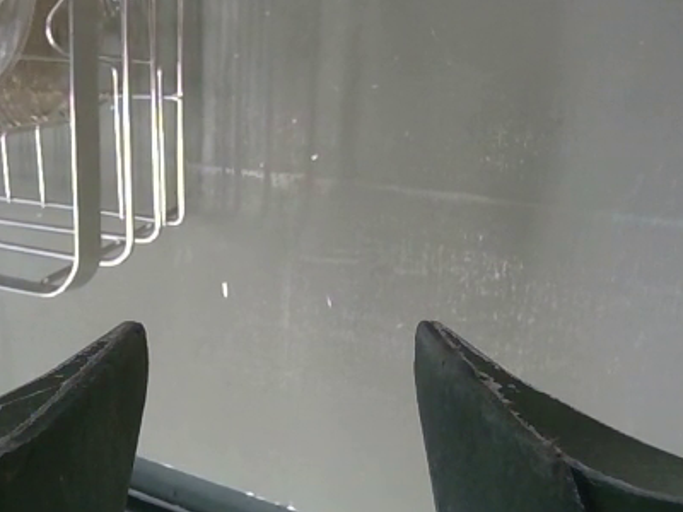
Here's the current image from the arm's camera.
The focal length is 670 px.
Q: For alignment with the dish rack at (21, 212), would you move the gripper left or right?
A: Left, I think.
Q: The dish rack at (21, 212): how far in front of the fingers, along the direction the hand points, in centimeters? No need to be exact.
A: Close to 21 cm.
